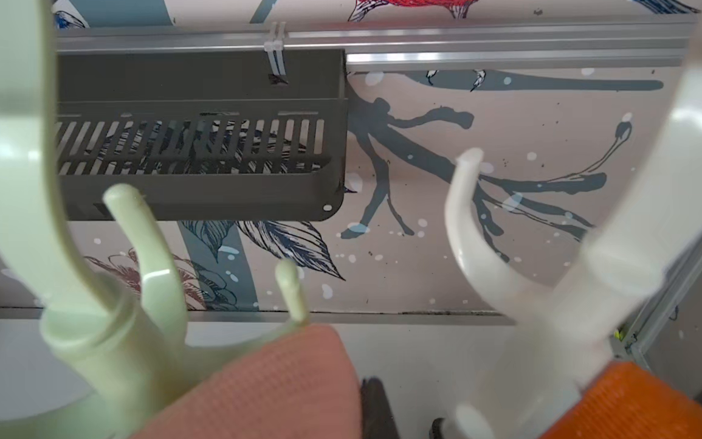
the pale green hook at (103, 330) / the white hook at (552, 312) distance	9.3 cm
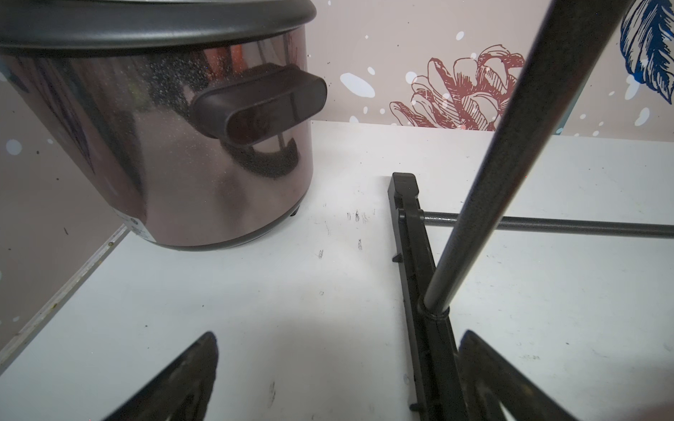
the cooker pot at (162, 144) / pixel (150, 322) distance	13.6 cm
